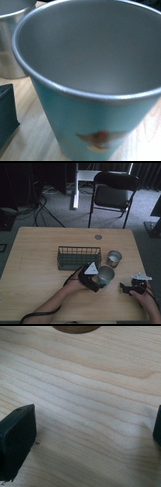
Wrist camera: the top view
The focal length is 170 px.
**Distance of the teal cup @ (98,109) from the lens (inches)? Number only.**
2.6

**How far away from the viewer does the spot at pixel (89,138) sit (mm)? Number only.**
92

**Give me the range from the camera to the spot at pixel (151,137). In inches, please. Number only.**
6.6

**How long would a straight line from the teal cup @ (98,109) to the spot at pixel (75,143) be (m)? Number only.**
0.049

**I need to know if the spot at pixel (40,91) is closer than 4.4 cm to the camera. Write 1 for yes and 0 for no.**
0

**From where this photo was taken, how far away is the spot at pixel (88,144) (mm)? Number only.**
100

